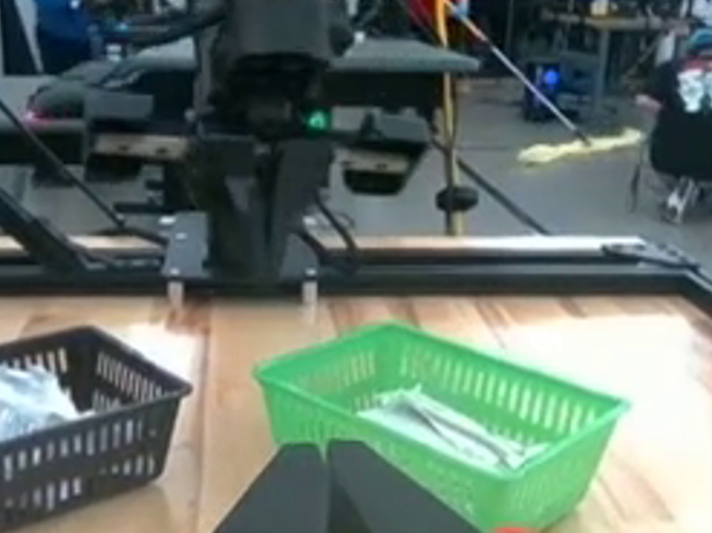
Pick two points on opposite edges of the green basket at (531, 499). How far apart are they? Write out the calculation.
Actual size ~ 17.0 cm
Opposite edges: (263, 364), (592, 478)
Size in the image = sqrt((592 - 263)**2 + (478 - 364)**2) = 348 px
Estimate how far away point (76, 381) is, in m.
0.536
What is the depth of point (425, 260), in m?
0.827
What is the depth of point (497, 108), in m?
4.635
